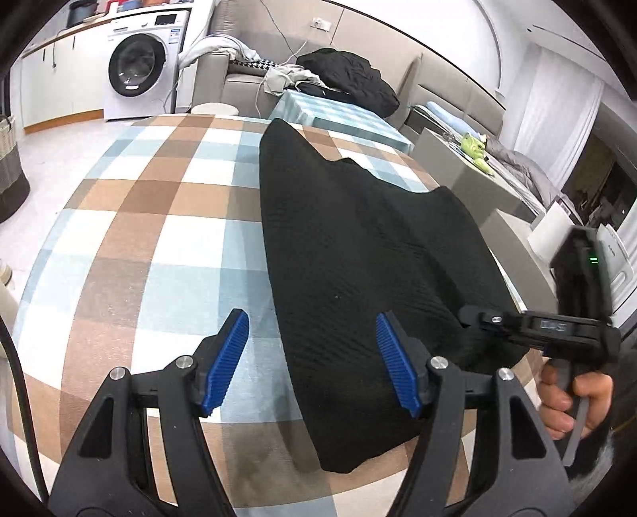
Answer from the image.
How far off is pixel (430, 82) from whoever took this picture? Roughly 216.3 centimeters.
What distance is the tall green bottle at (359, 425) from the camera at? There isn't a tall green bottle in this view.
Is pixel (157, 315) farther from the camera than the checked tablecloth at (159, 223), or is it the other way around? The farther one is the checked tablecloth at (159, 223).
